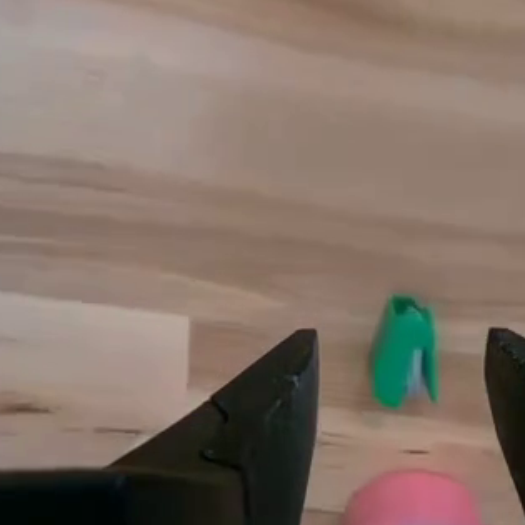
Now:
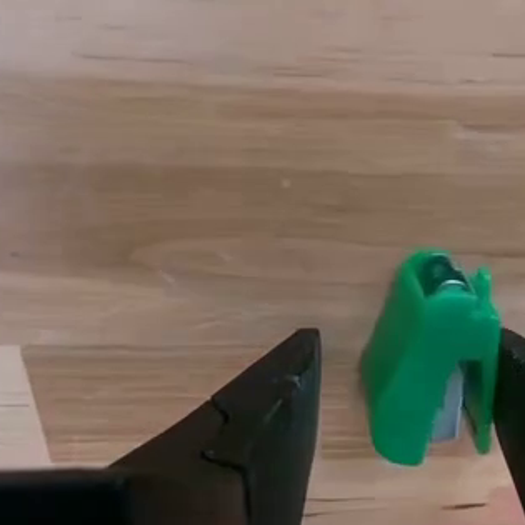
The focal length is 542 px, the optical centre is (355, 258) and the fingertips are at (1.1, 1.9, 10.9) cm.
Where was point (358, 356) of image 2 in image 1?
[369, 346]
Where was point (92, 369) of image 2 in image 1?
[225, 335]
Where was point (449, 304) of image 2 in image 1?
[410, 320]
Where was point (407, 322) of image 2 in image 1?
[392, 326]
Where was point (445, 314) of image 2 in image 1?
[408, 325]
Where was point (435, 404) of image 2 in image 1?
[404, 369]
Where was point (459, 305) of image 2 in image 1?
[416, 322]
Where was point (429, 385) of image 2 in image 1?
[401, 359]
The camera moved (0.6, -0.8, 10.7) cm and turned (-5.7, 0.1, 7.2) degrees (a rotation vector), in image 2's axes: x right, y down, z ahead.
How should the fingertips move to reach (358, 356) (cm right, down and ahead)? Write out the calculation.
In image 1: (369, 346)
Lens distortion: small
Without the rotation = (369, 346) rotated by (5.7, -0.1, -7.2) degrees = (375, 289)
Disparity in y = 289 - 356 = -67 px
Pixels from centre = 289 - 258 = 31 px
Depth = (focal length * move down - pixels from centre * move ahead) / disparity = (542 * (-0.8) - 31 * 10.7) / (-67) = (-433.6 - 331.7) / (-67) = -765.3 / (-67) = 11.4 cm
Right of the camera = (x - centre x) * depth / focal length = (358 - 355) * 11.4 / 542 = 0.1 cm
Down from the camera = (y - centre y) * depth / focal length = (356 - 258) * 11.4 / 542 = 2.1 cm
From the fingertips = (right, down, depth) - fingertips = (0.1, 2.1, 11.4) - (1.1, 1.9, 10.9) = (-1.0, 0.2, 0.5) cm
Would closing now pinch that exact spot? yes
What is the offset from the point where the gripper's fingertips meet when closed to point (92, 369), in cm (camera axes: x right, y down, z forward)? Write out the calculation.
In image 1: (225, 335)
Lens distortion: small
Without the rotation = (225, 335) rotated by (5.7, -0.1, -7.2) degrees = (233, 296)
Disparity in x = 233 - 92 = 141 px
Pixels from centre = 233 - 355 = -122 px
Depth = (focal length * move right - pixels from centre * move ahead) / disparity = (542 * 0.6 - (-122) * 10.7) / 141 = (325.2 - (-1305.4)) / 141 = 1630.6 / 141 = 11.6 cm
Right of the camera = (x - centre x) * depth / focal length = (92 - 355) * 11.6 / 542 = -5.6 cm
Down from the camera = (y - centre y) * depth / focal length = (369 - 258) * 11.6 / 542 = 2.4 cm
From the fingertips = (right, down, depth) - fingertips = (-5.6, 2.4, 11.6) - (1.1, 1.9, 10.9) = (-6.7, 0.5, 0.7) cm
Would closing now pinch that exact spot? no
